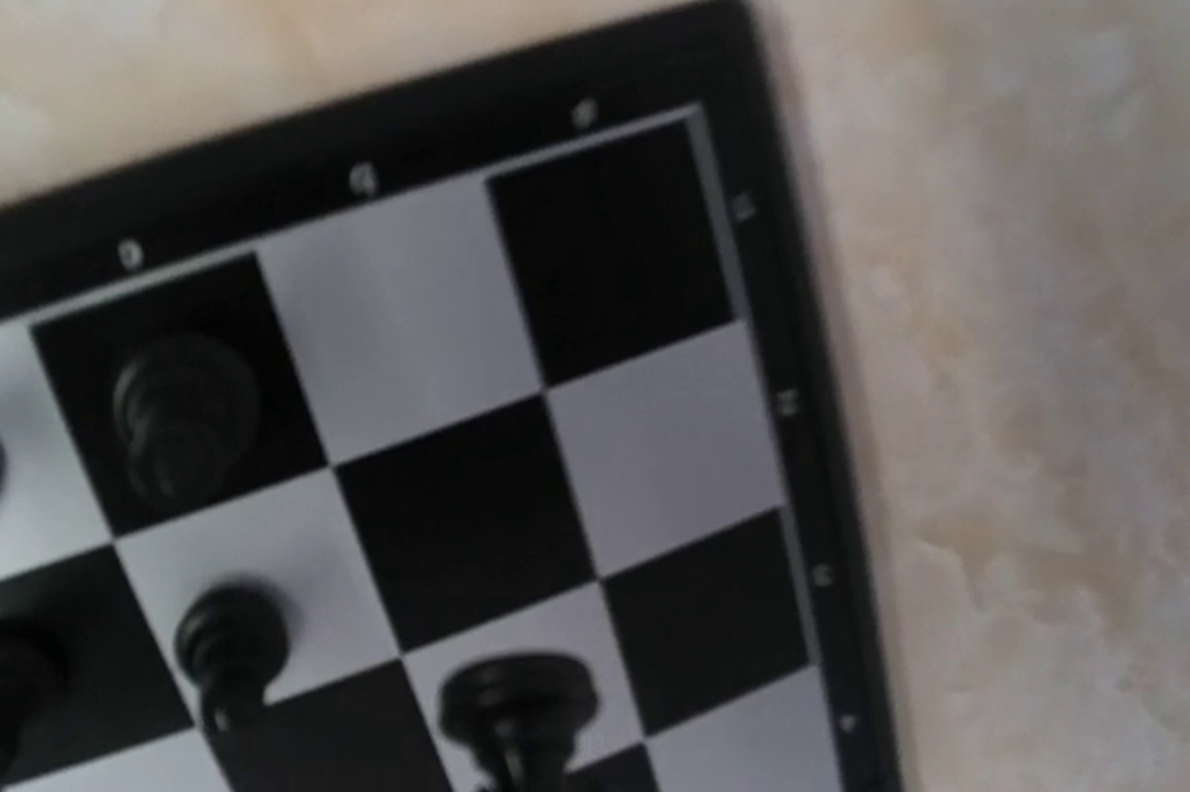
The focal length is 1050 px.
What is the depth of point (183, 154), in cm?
13.0
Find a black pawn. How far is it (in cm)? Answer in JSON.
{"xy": [232, 639], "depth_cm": 13.6}
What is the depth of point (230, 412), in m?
0.13
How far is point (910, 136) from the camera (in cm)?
17.5
